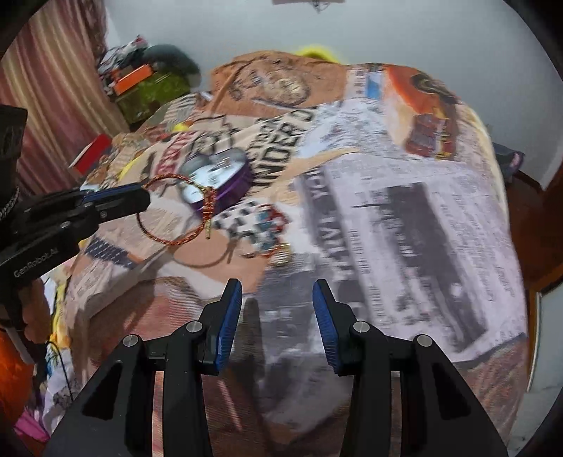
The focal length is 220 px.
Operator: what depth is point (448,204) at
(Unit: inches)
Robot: roughly 7.2 inches
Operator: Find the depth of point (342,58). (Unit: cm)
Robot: roughly 93.9 centimeters
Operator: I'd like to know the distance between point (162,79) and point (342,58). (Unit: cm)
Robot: roughly 125.1 centimeters
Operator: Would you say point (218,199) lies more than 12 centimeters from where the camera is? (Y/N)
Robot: Y
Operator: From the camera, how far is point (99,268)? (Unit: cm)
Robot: roughly 23.2 centimeters
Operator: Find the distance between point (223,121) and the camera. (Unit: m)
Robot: roughly 0.493 meters
